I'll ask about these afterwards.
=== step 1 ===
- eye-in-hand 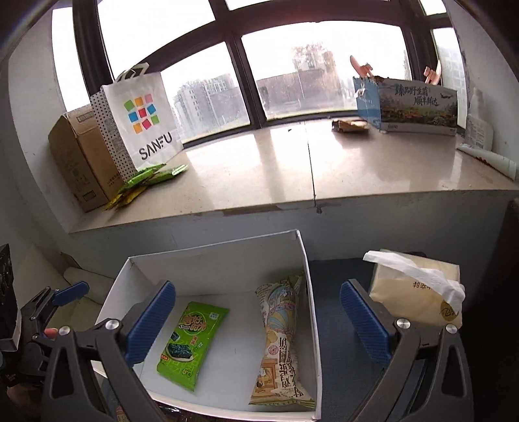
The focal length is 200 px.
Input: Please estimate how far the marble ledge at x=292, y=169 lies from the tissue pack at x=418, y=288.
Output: about 0.287 m
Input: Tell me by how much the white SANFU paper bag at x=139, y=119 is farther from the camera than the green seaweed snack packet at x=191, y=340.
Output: about 0.319 m
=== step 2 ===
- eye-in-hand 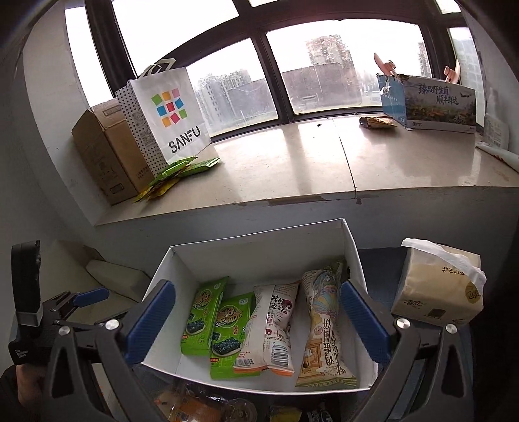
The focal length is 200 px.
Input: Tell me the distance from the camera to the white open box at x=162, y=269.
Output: about 0.296 m
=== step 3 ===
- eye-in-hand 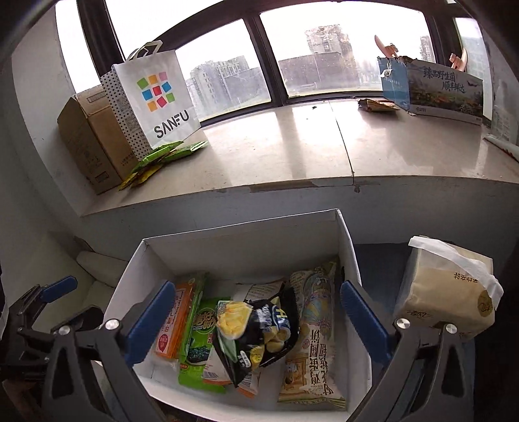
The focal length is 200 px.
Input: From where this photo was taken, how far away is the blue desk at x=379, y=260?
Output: about 0.262 m
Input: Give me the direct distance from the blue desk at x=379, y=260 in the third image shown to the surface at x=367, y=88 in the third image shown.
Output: about 0.658 m
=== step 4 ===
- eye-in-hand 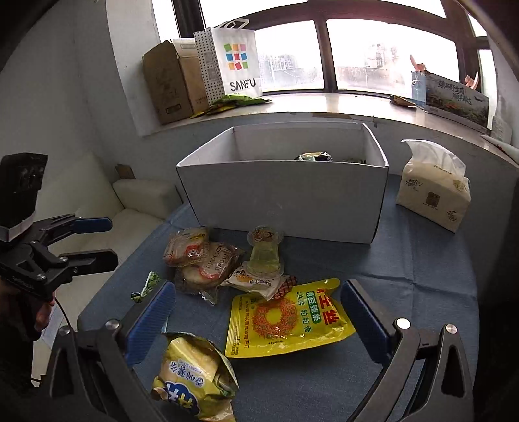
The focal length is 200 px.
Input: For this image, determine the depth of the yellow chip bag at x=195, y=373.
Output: about 0.117 m
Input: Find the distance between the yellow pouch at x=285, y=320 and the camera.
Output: about 0.178 m
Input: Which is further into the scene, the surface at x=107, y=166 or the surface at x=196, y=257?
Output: the surface at x=107, y=166
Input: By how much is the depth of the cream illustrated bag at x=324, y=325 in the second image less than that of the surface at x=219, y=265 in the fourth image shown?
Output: 0.044 m
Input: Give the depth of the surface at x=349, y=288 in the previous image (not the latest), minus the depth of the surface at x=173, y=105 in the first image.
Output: -0.635 m
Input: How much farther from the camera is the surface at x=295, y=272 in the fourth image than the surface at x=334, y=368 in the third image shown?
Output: 0.088 m
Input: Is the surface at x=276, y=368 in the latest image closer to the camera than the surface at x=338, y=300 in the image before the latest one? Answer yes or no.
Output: yes
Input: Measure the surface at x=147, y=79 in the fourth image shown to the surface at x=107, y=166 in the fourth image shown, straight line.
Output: about 0.699 m
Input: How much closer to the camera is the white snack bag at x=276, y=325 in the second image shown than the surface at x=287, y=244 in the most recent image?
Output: 0.037 m
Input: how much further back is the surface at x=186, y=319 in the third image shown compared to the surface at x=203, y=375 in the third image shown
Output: about 0.080 m
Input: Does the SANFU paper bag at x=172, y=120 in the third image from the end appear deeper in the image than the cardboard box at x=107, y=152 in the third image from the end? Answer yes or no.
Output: yes
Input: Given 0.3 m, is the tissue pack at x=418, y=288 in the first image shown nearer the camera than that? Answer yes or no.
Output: yes
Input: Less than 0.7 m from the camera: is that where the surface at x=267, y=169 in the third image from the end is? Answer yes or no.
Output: yes
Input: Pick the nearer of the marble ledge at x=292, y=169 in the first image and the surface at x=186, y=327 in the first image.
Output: the surface at x=186, y=327 in the first image
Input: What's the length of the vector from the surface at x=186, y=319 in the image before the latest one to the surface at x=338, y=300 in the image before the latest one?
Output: about 0.212 m
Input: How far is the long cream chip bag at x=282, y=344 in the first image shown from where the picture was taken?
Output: about 0.196 m
